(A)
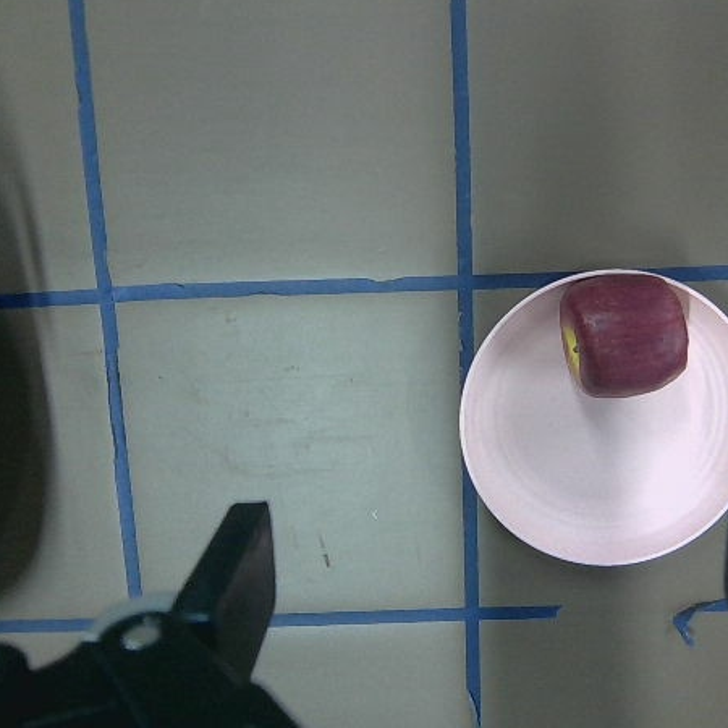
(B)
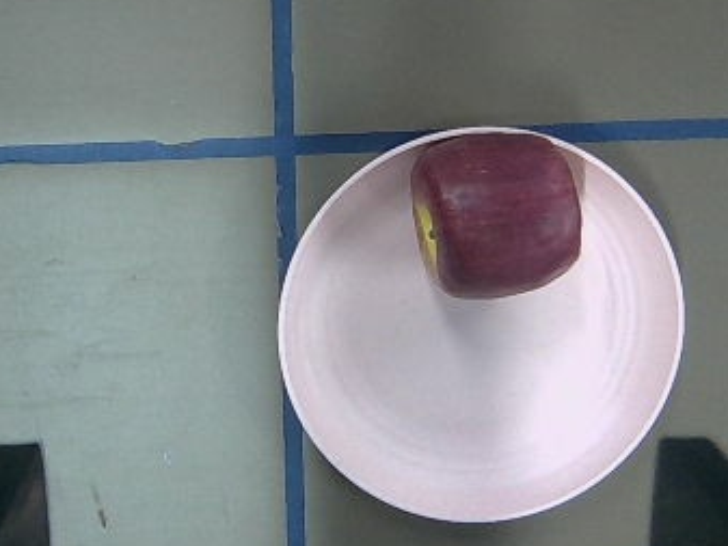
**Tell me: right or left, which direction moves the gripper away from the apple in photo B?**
Left.

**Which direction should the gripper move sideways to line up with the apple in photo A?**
Right.

